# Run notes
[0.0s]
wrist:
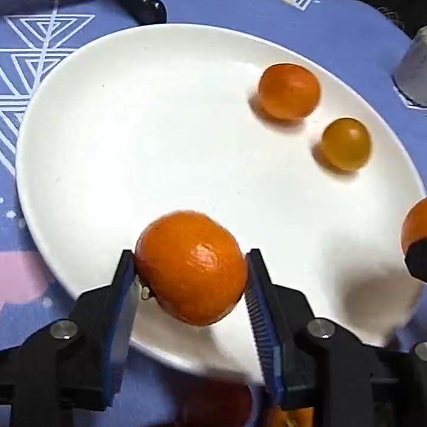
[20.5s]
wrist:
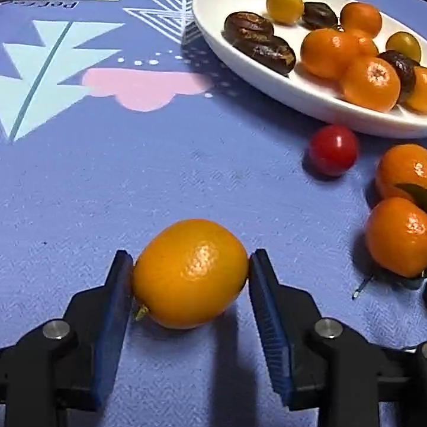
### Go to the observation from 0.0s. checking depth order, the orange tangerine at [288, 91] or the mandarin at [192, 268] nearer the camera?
the mandarin

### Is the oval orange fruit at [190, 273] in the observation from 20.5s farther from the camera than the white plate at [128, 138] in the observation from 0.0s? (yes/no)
no

